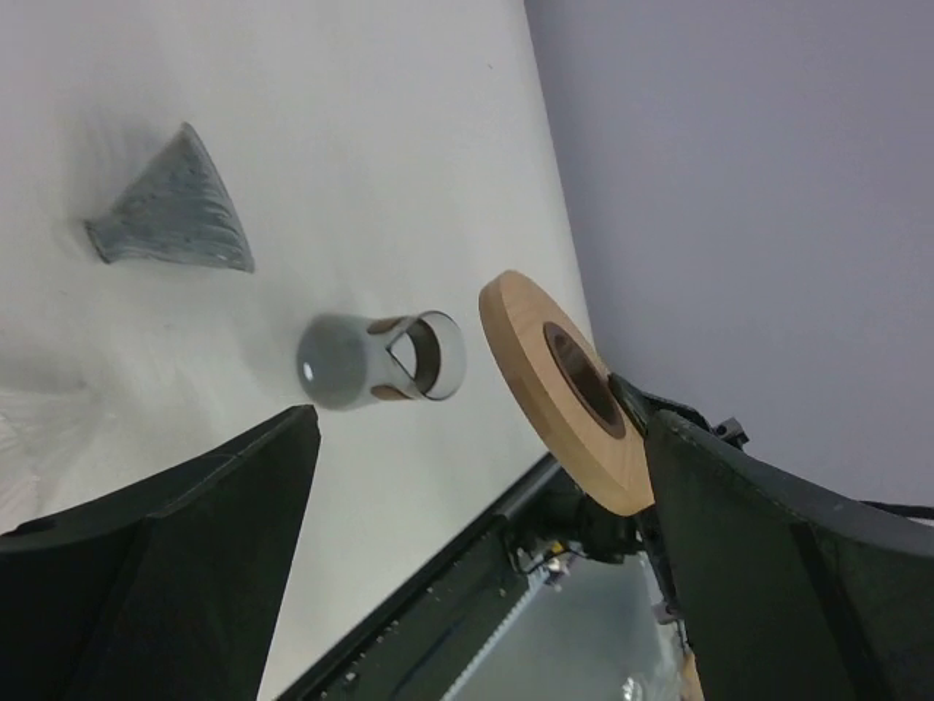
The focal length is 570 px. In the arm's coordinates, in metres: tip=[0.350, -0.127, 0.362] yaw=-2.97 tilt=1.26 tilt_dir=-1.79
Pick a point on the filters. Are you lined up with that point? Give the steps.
Filters: pixel (32, 450)
Where the gripper would land if lowered vertically: (81, 448)
Offset right in the image ≈ -0.026 m
Offset up in the image ≈ -0.002 m
Image right, in the arm's axes = (cos(yaw), sin(yaw)) = (cos(-2.97), sin(-2.97)) = (-0.985, -0.171)
Image up, in the arm's axes = (-sin(yaw), cos(yaw)) = (0.171, -0.985)
Move = offset right × image right + offset up × image up = -0.026 × (-0.985, -0.171) + (-0.002) × (0.171, -0.985) = (0.025, 0.006) m
Target = tip + move = (0.350, -0.127) + (0.025, 0.006) = (0.375, -0.121) m
Length of the move = √(0.025² + 0.006²) = 0.026 m
Lined up (within 0.02 m)? 0.026 ≥ 0.02, so no
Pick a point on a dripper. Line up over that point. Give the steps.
Dripper: pixel (168, 212)
Where the gripper would land if lowered vertically: (81, 448)
Offset right in the image ≈ 0.014 m
Offset up in the image ≈ 0.152 m
Image right, in the arm's axes = (cos(yaw), sin(yaw)) = (cos(-2.97), sin(-2.97)) = (-0.985, -0.171)
Image up, in the arm's axes = (-sin(yaw), cos(yaw)) = (0.171, -0.985)
Move = offset right × image right + offset up × image up = 0.014 × (-0.985, -0.171) + 0.152 × (0.171, -0.985) = (0.012, -0.152) m
Target = tip + move = (0.350, -0.127) + (0.012, -0.152) = (0.362, -0.279) m
Length of the move = √(0.012² + (-0.152)²) = 0.152 m
Already lined up (within 0.02 m)? 0.152 ≥ 0.02, so no
